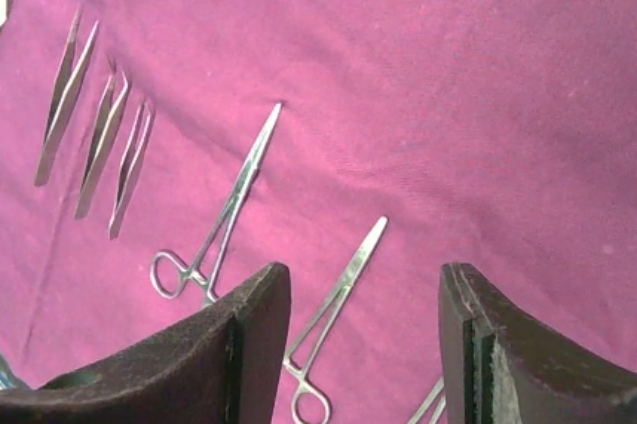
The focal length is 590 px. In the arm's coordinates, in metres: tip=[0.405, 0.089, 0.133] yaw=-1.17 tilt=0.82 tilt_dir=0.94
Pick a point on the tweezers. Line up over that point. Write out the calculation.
Tweezers: pixel (69, 83)
Going straight down, the gripper lands at: (499, 198)
Offset right in the picture ≈ -0.275 m
Offset up in the picture ≈ 0.048 m
Picture right, in the arm's axes = (cos(yaw), sin(yaw)) = (cos(-1.17), sin(-1.17)) = (0.390, -0.921)
Picture up, in the arm's axes = (-sin(yaw), cos(yaw)) = (0.921, 0.390)
Move = offset right · picture right + offset up · picture up = -0.275 · (0.390, -0.921) + 0.048 · (0.921, 0.390) = (-0.063, 0.272) m
New position = tip + move = (0.405, 0.089) + (-0.063, 0.272) = (0.342, 0.361) m
Length of the move = √((-0.063)² + 0.272²) = 0.279 m
Lined up to begin with (within 0.02 m)? 0.279 ≥ 0.02, so no
